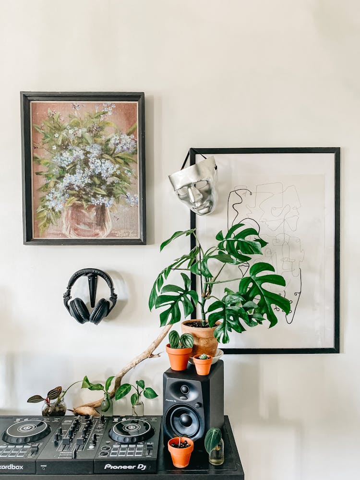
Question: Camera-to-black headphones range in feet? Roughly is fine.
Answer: 6 feet

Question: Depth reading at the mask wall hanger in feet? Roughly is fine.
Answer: 6 feet

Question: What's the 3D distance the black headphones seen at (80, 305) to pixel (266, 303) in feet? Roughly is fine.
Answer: 2 feet

